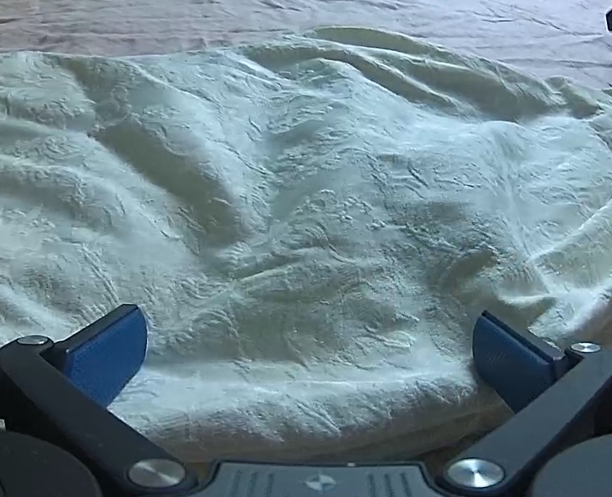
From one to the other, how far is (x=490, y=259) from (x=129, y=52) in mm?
246

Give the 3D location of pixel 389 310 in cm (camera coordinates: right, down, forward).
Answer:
(2.5, 1.9, 16.3)

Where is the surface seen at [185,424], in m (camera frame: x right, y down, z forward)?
(-0.029, 0.043, 0.124)

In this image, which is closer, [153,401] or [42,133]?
[153,401]

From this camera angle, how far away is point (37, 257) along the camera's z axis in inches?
6.32

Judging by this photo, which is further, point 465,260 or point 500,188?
point 500,188

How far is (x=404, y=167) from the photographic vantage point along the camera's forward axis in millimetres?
216

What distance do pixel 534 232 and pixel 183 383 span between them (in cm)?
14.6

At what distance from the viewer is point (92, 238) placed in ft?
0.569

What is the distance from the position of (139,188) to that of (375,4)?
1.064 ft

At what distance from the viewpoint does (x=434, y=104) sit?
0.278 meters

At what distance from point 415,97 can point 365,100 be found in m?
0.033

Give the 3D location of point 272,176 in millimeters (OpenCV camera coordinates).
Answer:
(-13, -28, 210)

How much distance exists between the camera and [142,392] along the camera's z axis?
0.134 m

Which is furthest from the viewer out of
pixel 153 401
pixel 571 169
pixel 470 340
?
pixel 571 169

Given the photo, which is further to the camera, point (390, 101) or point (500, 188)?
point (390, 101)

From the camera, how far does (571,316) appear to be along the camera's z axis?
0.510ft

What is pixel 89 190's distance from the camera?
18.7cm

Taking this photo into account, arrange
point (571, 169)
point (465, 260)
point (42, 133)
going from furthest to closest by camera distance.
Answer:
point (571, 169)
point (42, 133)
point (465, 260)

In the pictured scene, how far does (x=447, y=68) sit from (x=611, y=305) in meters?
0.187

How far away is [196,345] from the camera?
15.4 centimetres

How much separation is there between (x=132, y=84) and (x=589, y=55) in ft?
1.279

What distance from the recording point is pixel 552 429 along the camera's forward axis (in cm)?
7.2
